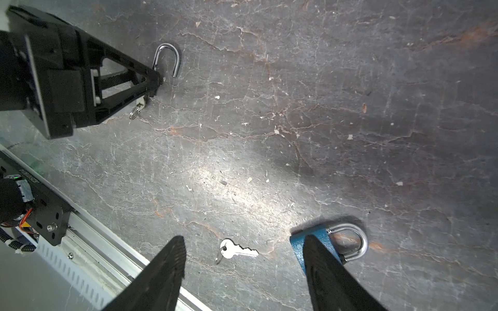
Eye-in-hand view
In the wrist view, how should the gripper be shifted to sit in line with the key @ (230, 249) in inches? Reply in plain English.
About 0.5 inches left and 3.8 inches down.
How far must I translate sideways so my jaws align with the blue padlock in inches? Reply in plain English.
Approximately 2.8 inches right.
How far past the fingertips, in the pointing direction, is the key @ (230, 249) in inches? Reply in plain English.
2.6 inches or so.
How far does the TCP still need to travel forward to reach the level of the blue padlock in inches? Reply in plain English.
About 1.8 inches along the axis.
